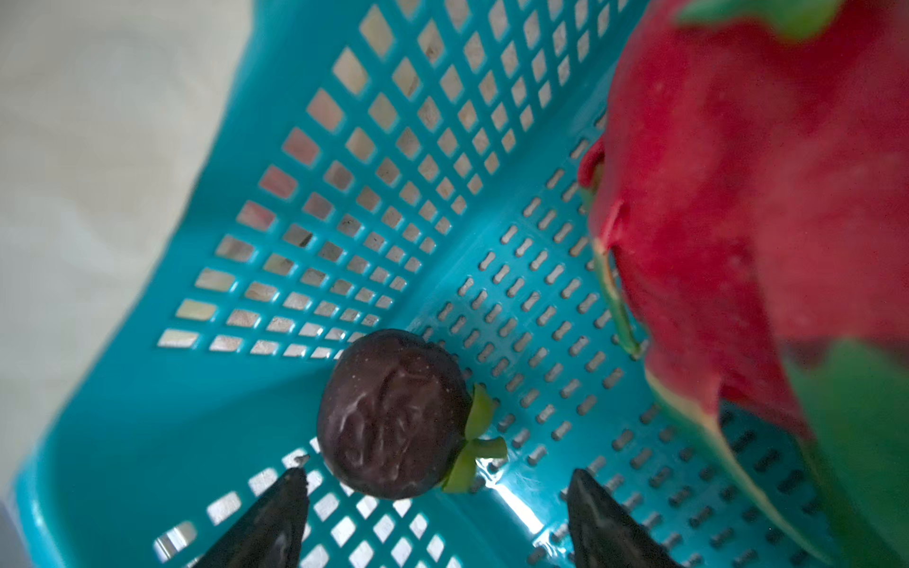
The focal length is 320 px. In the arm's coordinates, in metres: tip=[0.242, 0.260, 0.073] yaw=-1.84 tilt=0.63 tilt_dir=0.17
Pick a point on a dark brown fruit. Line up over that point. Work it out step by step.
Dark brown fruit: pixel (394, 414)
Going straight down, the gripper lands at: (465, 448)
Error right in the image: about -0.020 m
Error up in the image: about 0.014 m
Image right, in the arm's axes = (cos(yaw), sin(yaw)) = (cos(-1.84), sin(-1.84)) = (-0.266, -0.964)
Image up, in the arm's axes = (-sin(yaw), cos(yaw)) = (0.964, -0.266)
Move = error right * image right + error up * image up = -0.020 * (-0.266, -0.964) + 0.014 * (0.964, -0.266) = (0.019, 0.016) m
Target = tip + move = (0.242, 0.260) + (0.019, 0.016) = (0.261, 0.276) m
Distance to move = sqrt(0.019^2 + 0.016^2) = 0.025 m
Lined up before the move (within 0.02 m)? 0.025 >= 0.02, so no
